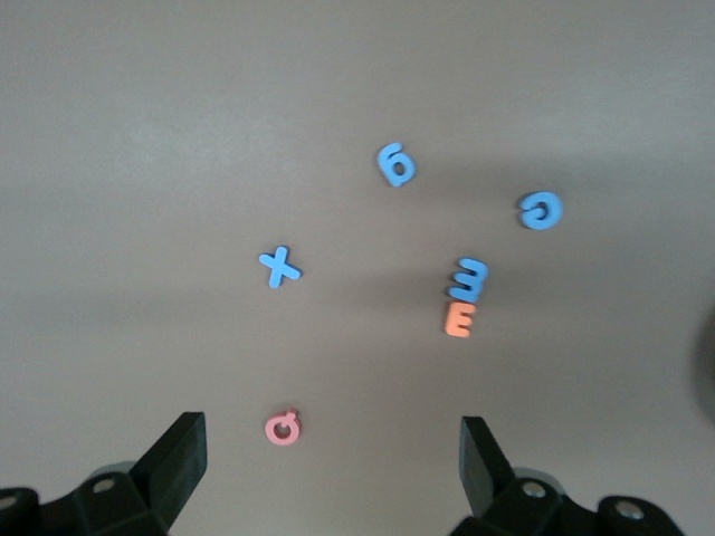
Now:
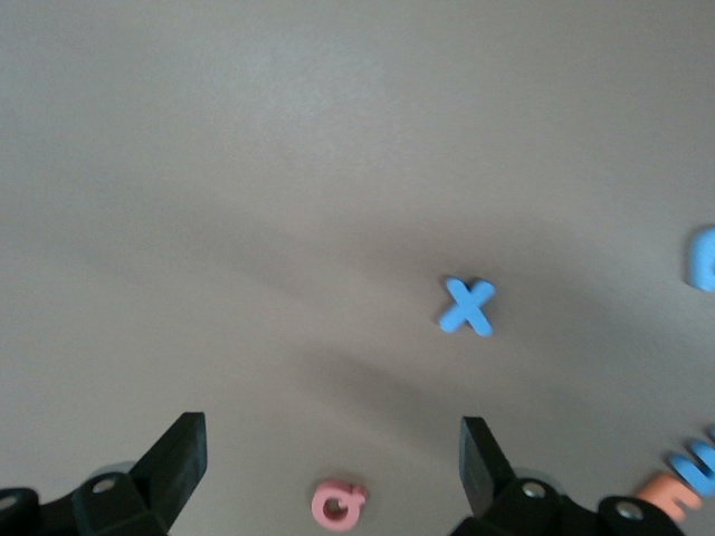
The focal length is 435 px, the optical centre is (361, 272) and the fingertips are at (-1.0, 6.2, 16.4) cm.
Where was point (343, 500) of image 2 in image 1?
[283, 422]
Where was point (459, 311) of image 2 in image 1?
[275, 272]
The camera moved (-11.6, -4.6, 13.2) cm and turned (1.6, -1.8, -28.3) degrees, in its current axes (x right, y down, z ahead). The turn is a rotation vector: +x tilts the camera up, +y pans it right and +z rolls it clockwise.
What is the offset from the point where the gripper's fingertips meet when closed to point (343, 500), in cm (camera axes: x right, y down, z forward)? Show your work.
Match in image 1: (283, 422)
Lens distortion: small
With the camera's turn undone = (283, 422) rotated by (-1.6, 1.8, 28.3) degrees = (231, 382)
Shift in y = 382 − 500 = -118 px
Pixels from centre = 382 − 272 = 110 px
Depth = (focal length × move down − pixels from centre × move ahead) / shift = (435 × (-4.6) − 110 × 13.2) / (-118) = (-2001 − 1452) / (-118) = -3453 / (-118) = 29.3 cm
Right of the camera ≈ -1.2 cm
Down from the camera ≈ 15.6 cm
Offset = (right, down, depth) − fingertips = (-1.2, 15.6, 29.3) − (-1.0, 6.2, 16.4) = (-0.2, 9.4, 12.9) cm
Would the fingertips close on that exact spot? no
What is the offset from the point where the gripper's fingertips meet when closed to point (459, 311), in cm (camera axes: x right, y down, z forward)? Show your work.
Match in image 1: (275, 272)
Lens distortion: small
With the camera's turn undone = (275, 272) rotated by (-1.6, 1.8, 28.3) degrees = (296, 246)
Shift in x = 296 − 459 = -163 px
Pixels from centre = 296 − 361 = -65 px
Depth = (focal length × move right − pixels from centre × move ahead) / shift = (435 × (-11.6) − (-65) × 13.2) / (-163) = (-5046 − (-858)) / (-163) = -4188 / (-163) = 25.7 cm
Right of the camera = (x − centre x) × depth / focal length = (459 − 361) × 25.7 / 435 = 5.8 cm
Down from the camera = (y − centre y) × depth / focal length = (311 − 272) × 25.7 / 435 = 2.3 cm
Offset = (right, down, depth) − fingertips = (5.8, 2.3, 25.7) − (-1.0, 6.2, 16.4) = (6.8, -3.9, 9.3) cm
Would the fingertips close on that exact spot? no
